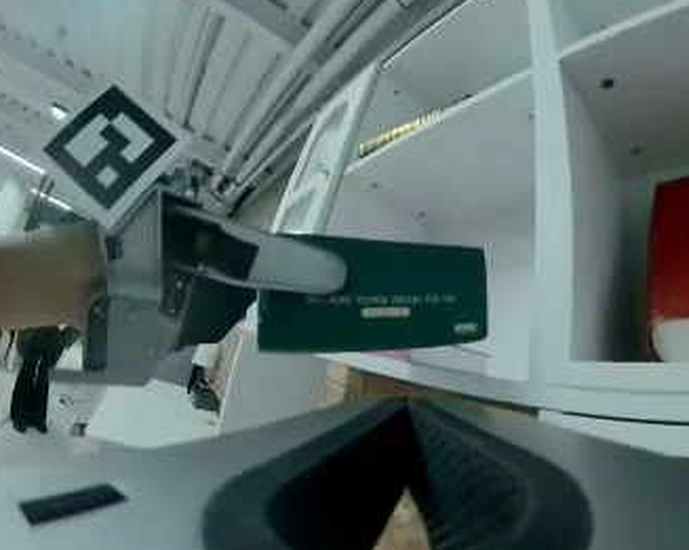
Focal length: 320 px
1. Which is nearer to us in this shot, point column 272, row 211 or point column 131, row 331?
Point column 131, row 331
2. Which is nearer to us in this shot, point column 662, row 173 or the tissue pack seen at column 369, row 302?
The tissue pack seen at column 369, row 302
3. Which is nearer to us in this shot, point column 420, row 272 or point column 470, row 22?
Point column 420, row 272
